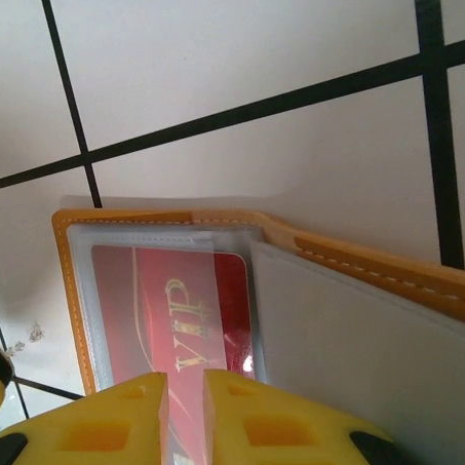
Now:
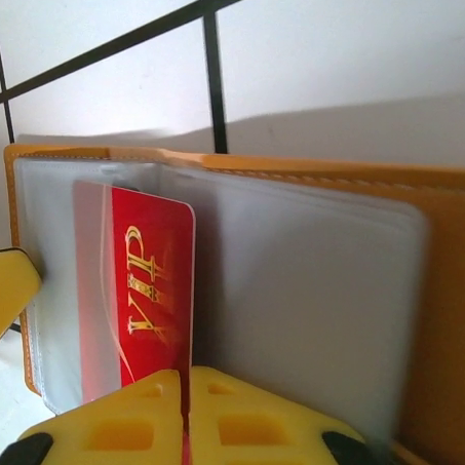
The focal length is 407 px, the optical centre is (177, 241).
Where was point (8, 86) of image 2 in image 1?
[91, 148]
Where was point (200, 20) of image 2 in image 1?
[414, 80]
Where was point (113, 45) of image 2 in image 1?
[264, 107]
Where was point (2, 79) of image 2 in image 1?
[82, 141]
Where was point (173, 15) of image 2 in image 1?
[368, 75]
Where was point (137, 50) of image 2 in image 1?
[304, 113]
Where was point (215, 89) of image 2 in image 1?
[436, 162]
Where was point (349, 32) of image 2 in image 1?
out of view
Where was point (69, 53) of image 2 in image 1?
[191, 114]
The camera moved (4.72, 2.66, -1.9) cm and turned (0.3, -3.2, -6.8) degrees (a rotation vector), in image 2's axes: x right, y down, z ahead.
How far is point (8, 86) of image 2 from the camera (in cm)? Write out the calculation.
Same point in image 1: (91, 148)
Lens distortion: small
Corrected for the turn = (91, 148) rotated by (-0.3, 3.2, 6.8) degrees = (126, 143)
Parallax in x = 126 - 8 = 118 px
Pixels from centre = 126 - 177 = -51 px
Depth = (focal length · move right - pixels from centre · move ahead) / parallax = (407 · 4.72 - (-51) · (-1.9)) / 118 = (1921.04 - 96.9) / 118 = 1824.14 / 118 = 15.5 cm
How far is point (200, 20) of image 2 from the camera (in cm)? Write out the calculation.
Same point in image 1: (414, 80)
Lens distortion: small
Corrected for the turn = (414, 80) rotated by (-0.3, 3.2, 6.8) degrees = (463, 108)
Parallax in x = 463 - 200 = 263 px
Pixels from centre = 463 - 177 = 286 px
Depth = (focal length · move right - pixels from centre · move ahead) / parallax = (407 · 4.72 - 286 · (-1.9)) / 263 = (1921.04 - (-543.4)) / 263 = 2464.44 / 263 = 9.4 cm
